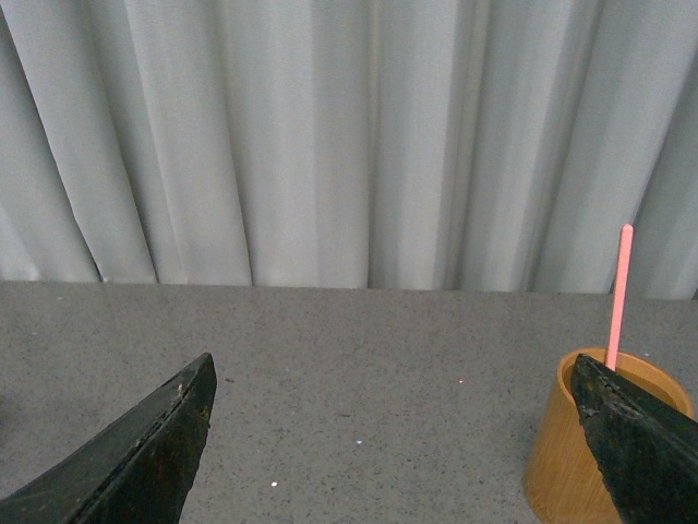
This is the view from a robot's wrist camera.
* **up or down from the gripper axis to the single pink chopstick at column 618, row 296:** down
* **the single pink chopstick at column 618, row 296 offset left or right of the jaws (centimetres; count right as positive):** 18.8
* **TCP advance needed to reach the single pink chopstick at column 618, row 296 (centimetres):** 18.7
